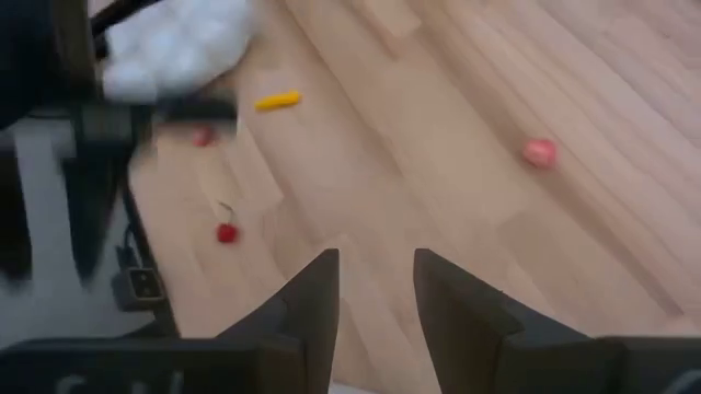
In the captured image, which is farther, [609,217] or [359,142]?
[359,142]

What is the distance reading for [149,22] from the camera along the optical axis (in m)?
0.541

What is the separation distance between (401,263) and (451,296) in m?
0.324

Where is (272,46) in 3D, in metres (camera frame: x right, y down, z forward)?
(-0.111, -0.225, 0.522)

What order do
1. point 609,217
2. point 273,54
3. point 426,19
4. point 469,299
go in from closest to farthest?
point 469,299
point 609,217
point 426,19
point 273,54

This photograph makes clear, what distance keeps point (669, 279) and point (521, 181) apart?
6.35 inches

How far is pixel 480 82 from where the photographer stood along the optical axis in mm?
429

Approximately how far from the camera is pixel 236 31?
49.3cm

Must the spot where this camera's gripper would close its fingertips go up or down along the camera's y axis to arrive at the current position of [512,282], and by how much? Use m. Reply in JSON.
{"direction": "down", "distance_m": 0.069}

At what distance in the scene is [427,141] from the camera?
1.394ft

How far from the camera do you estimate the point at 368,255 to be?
0.405 metres

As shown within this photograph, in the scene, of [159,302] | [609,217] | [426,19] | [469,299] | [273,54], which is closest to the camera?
[469,299]

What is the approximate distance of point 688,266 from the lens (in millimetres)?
336

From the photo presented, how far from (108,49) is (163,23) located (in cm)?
13.2

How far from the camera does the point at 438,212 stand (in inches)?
15.73

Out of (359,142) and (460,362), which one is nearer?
(460,362)

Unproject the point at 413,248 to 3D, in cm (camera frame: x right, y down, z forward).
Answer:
(7.4, 5.6, 39.5)

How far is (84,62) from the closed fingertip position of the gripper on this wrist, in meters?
0.167

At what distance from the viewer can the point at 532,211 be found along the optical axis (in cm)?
37.8

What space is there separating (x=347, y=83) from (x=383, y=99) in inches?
2.23

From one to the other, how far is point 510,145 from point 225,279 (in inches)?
14.87

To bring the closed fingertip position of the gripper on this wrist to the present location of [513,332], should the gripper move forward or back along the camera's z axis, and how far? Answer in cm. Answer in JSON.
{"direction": "back", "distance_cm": 5.1}

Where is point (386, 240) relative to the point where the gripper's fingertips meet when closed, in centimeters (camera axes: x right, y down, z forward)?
(3.4, 2.9, 29.6)

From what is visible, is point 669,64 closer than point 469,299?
No

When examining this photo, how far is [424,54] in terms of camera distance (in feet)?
1.500

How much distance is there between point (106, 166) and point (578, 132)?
17.10 inches

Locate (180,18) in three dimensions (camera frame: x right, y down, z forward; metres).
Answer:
(-0.244, -0.264, 0.512)
